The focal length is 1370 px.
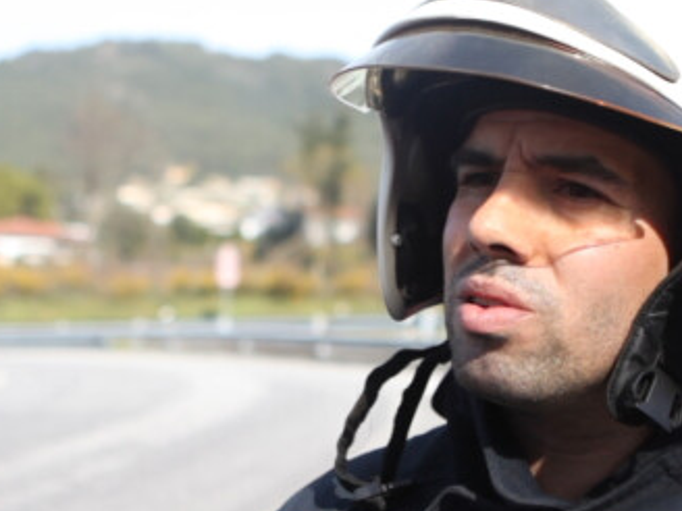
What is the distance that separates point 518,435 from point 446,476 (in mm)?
134

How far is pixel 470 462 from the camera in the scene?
5.90 ft

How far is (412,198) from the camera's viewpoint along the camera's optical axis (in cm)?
238

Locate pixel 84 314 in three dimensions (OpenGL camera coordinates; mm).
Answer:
(-10150, -2379, -55060)

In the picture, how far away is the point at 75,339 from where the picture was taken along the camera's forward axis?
38.8 metres

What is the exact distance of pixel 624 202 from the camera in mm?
1836

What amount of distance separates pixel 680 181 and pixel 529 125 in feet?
0.80

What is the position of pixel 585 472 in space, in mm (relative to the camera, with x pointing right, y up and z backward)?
(345, -306, -1908)

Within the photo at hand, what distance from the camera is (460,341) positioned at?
70.7 inches

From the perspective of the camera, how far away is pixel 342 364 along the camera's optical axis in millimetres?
25674

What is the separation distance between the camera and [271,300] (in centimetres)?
6061

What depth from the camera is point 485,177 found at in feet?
6.35

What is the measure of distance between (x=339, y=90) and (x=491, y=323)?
2.16 feet

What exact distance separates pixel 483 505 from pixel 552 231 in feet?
1.22

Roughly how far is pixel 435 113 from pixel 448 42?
0.52 metres

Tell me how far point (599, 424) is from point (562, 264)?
247mm

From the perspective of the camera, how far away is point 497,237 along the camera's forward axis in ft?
5.83

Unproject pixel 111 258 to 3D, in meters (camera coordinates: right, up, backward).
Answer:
(-12.49, -0.21, -75.89)
